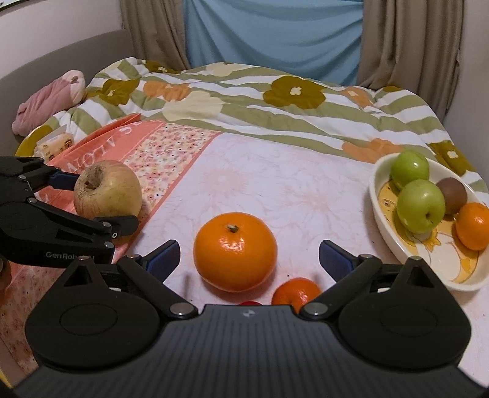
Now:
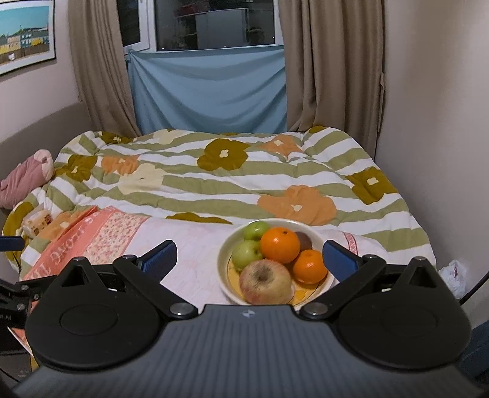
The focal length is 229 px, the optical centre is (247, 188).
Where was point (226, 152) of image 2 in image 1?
[299, 89]
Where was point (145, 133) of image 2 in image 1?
[195, 66]
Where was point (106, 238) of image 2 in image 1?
[151, 155]
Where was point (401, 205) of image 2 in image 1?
[483, 186]
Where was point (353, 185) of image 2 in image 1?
[435, 154]
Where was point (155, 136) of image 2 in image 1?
[208, 68]
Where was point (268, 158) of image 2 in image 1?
[349, 103]
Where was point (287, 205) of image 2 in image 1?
[374, 158]
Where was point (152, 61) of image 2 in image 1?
out of view
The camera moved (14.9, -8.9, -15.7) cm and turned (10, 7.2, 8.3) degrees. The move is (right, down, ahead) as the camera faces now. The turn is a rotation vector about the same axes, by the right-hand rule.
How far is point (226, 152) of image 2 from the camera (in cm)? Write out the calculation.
Same point in image 1: (299, 89)
Lens distortion: too large to triangulate
Depth by eye ≈ 108.1 cm
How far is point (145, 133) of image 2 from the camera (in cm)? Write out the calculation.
Same point in image 1: (195, 66)
Lens distortion: too large to triangulate
Depth by eye ≈ 164.0 cm
